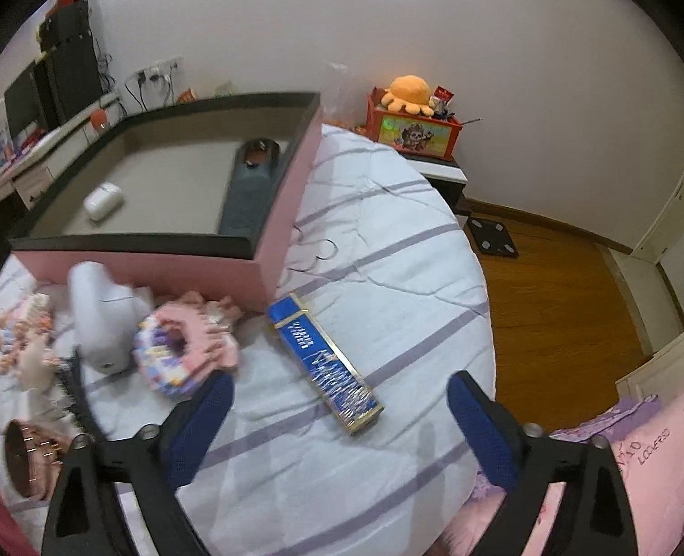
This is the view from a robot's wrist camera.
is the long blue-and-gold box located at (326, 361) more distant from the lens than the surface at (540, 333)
no
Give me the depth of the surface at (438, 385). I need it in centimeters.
13.5 cm
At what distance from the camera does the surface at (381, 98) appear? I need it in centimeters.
87.3 cm
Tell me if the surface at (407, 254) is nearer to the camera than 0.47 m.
yes
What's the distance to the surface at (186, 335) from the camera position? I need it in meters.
0.125 m
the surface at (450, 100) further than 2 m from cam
no
